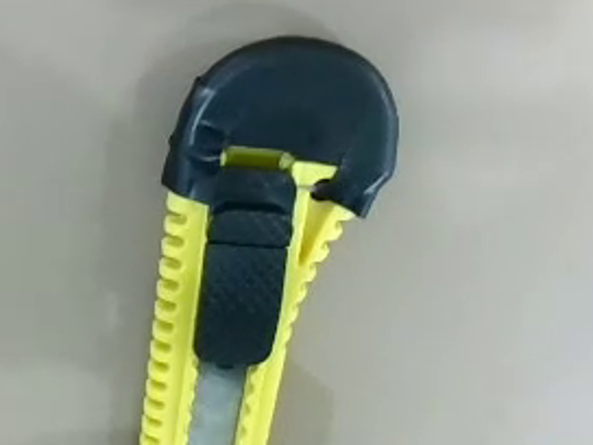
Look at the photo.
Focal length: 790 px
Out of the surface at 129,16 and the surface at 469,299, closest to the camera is the surface at 129,16.
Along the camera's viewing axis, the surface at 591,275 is 0.160m out.
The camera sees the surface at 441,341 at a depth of 0.157m.
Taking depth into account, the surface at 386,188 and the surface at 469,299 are 0.030m apart.
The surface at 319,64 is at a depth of 0.126m.
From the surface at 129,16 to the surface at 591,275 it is 0.106m.
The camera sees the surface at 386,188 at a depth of 0.144m.
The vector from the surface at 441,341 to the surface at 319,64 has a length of 0.063m.
